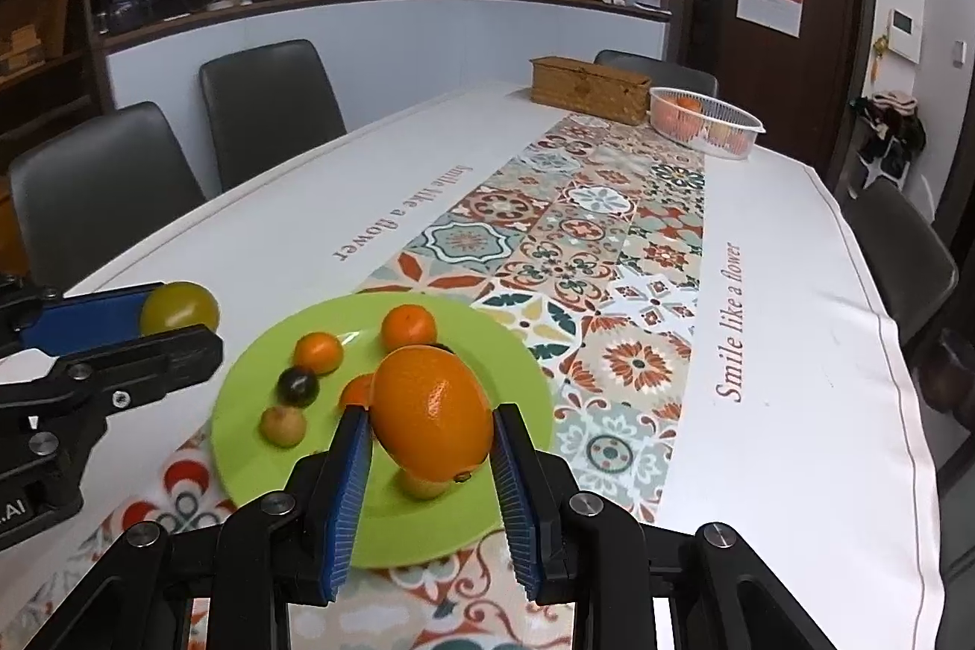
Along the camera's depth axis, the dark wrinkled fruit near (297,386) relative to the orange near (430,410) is farther.
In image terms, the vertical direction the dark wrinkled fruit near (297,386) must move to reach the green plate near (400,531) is down.
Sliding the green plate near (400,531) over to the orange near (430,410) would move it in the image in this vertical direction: up.
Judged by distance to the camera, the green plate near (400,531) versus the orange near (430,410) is farther.
